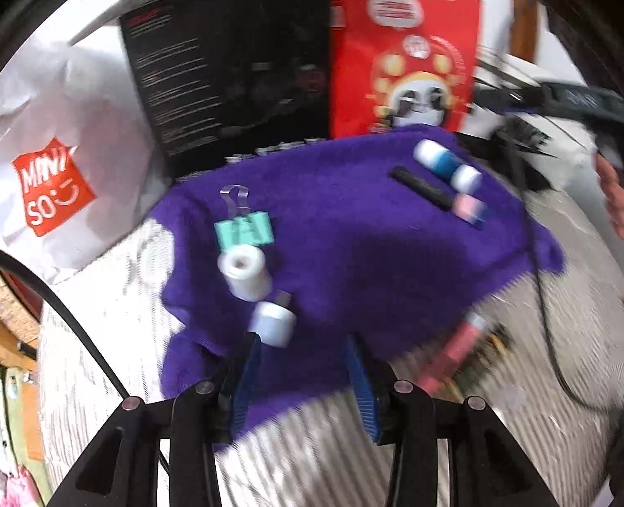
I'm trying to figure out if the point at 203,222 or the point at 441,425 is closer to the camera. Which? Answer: point at 441,425
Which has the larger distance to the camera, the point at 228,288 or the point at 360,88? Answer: point at 360,88
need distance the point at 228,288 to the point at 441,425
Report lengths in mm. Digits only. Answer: 163
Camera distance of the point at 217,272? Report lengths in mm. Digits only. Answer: 186
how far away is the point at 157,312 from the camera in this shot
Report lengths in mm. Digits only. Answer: 181
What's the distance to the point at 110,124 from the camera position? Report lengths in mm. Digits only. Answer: 153
